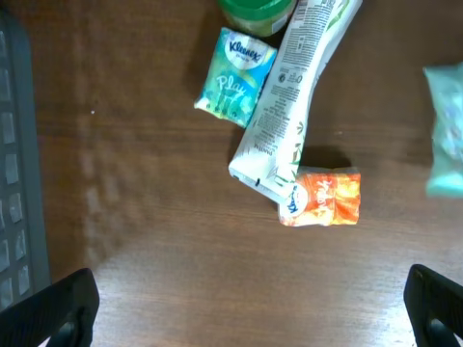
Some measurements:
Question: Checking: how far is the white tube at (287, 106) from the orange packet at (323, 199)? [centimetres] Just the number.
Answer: 9.3

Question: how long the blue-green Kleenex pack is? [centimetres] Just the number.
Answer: 7.5

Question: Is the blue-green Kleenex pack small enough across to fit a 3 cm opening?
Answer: No.

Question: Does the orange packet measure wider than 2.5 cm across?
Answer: Yes.

